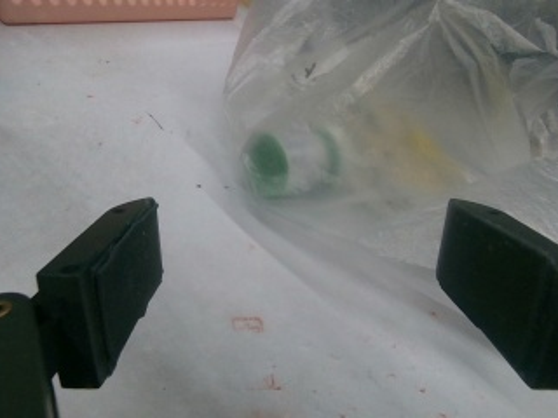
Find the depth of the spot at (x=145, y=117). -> It's roughly 269 millimetres from the lens.
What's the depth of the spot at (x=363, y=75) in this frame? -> Close to 236 millimetres.
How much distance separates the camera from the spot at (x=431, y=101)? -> The camera is 240 millimetres from the spot at (x=431, y=101).
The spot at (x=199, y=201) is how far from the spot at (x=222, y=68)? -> The distance is about 195 millimetres.
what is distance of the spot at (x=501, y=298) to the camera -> 83 millimetres from the camera.
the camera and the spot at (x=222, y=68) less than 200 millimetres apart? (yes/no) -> no
